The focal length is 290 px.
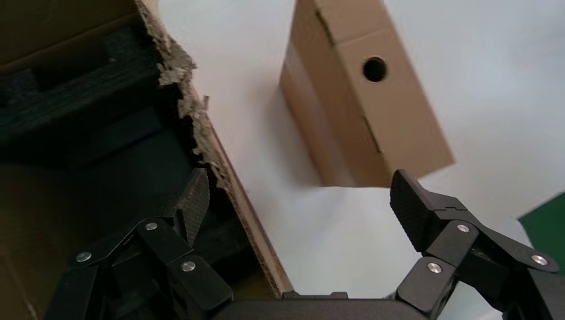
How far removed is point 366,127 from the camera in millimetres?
221

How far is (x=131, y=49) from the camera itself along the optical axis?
0.37m

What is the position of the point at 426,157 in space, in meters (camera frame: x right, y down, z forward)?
(0.109, -0.004, 0.219)

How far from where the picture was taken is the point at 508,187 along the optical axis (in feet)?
1.66

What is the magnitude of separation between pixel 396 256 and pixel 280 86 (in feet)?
1.12

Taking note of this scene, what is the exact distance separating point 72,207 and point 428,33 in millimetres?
626

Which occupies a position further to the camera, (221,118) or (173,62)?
(221,118)

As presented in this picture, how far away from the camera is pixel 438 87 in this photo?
19.08 inches

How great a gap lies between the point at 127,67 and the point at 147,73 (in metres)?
0.03

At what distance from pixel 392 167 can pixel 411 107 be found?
4.8 cm

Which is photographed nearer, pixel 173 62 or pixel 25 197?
pixel 173 62

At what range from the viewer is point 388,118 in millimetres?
218

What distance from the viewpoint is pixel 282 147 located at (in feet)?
1.52

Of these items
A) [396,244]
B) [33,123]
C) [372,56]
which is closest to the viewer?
[372,56]

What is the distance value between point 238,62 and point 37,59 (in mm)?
256

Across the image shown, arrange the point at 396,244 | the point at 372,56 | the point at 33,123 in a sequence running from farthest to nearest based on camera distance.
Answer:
the point at 396,244 → the point at 33,123 → the point at 372,56

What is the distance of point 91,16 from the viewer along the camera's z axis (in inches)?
13.55

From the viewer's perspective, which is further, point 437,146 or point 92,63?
point 92,63

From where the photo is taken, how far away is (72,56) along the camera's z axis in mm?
383

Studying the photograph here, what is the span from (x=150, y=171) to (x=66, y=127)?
12.3 centimetres

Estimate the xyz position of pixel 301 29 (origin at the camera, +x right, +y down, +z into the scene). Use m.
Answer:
(0.017, -0.126, 0.270)

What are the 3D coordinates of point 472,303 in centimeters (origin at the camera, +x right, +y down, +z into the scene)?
(31.7, 23.5, 48.2)

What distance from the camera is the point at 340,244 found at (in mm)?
482
